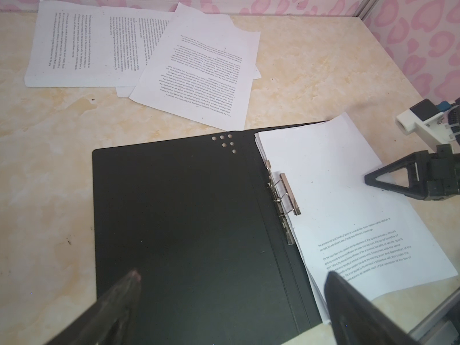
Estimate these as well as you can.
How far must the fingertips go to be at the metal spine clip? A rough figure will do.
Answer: Around 24 cm to the metal spine clip.
